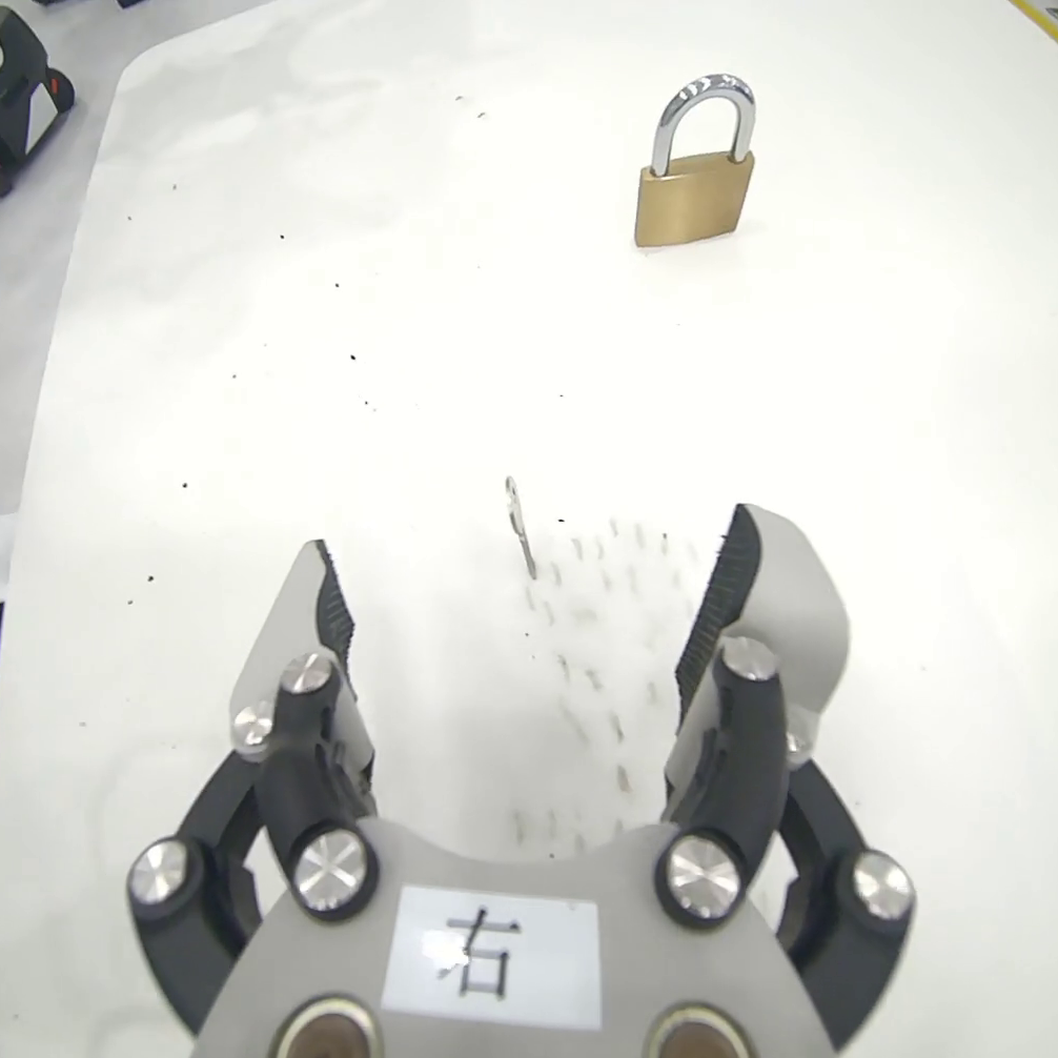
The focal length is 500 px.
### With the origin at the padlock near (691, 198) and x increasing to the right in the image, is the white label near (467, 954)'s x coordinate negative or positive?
negative

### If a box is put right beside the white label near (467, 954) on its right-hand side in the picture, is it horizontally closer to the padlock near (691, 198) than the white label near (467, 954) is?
yes

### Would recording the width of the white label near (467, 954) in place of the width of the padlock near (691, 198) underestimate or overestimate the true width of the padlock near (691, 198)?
underestimate

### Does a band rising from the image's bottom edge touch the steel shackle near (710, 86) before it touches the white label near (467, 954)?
no

